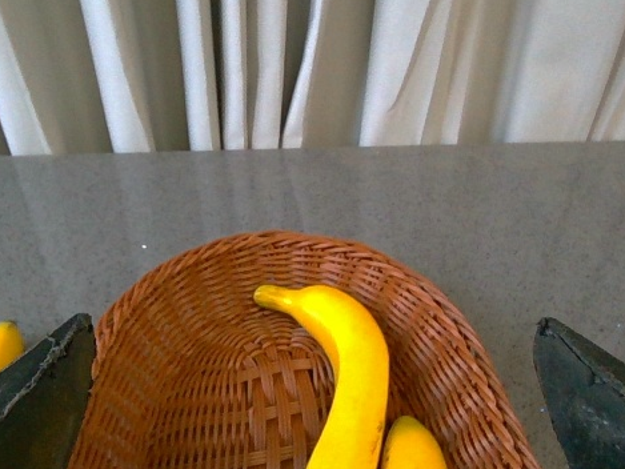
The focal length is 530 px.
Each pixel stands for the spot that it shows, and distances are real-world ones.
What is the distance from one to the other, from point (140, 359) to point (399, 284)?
0.585 feet

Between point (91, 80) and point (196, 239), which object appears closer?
point (196, 239)

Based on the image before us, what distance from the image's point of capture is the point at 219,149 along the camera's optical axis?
66.5 centimetres

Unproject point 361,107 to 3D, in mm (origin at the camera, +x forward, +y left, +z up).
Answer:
(657, -60, 158)

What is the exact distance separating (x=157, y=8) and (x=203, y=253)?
0.34 meters

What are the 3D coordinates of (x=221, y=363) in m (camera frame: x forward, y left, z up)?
(0.368, 0.063, -0.089)

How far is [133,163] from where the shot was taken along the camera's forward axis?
0.64 meters

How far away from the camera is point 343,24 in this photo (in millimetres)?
586

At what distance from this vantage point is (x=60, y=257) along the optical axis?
481 millimetres

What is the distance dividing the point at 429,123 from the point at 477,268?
0.24 meters

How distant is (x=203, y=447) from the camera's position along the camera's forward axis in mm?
315

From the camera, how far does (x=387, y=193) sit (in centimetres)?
58.8

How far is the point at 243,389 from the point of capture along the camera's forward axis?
35.0 cm

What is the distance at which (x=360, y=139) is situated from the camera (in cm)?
67.6

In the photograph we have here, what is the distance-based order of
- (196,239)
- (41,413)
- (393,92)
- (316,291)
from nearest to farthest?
(41,413), (316,291), (196,239), (393,92)

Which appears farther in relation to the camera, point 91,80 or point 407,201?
point 91,80

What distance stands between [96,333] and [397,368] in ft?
0.64

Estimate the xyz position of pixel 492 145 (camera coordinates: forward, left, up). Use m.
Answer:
(0.688, -0.228, 0.113)

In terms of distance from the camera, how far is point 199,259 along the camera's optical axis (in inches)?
15.05

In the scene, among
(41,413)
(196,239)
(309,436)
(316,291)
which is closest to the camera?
(41,413)

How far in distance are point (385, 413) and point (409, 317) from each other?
0.222 ft

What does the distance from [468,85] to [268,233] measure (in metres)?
0.36

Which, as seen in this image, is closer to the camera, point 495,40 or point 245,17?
point 245,17
